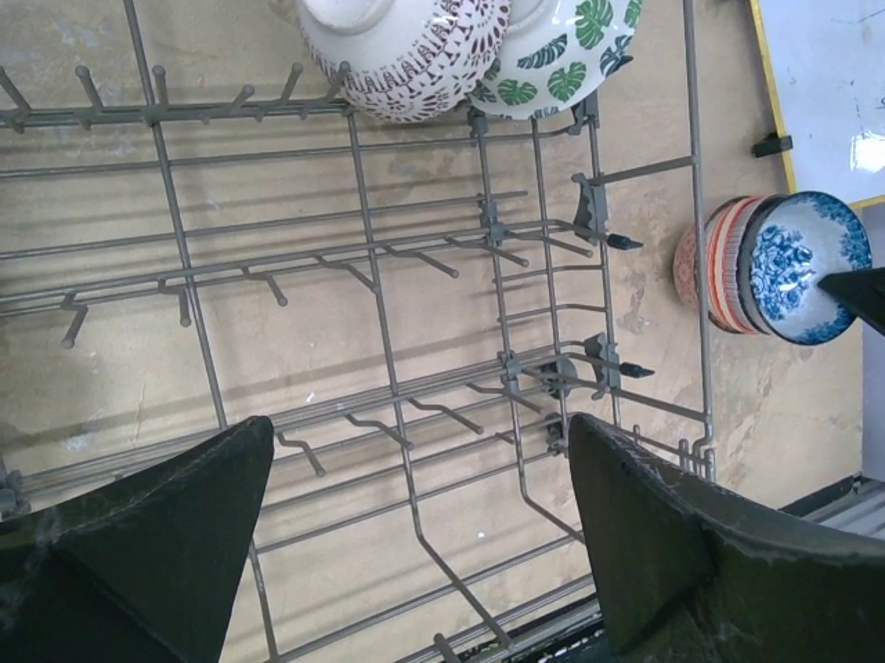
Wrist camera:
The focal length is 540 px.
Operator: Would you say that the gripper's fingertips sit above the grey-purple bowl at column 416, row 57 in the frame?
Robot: no
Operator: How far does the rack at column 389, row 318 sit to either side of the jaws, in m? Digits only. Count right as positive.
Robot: -0.034
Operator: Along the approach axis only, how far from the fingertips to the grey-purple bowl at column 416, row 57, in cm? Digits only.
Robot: 17.7
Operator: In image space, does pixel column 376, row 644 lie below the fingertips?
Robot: yes
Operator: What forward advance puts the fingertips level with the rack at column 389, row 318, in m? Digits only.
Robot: 0.192
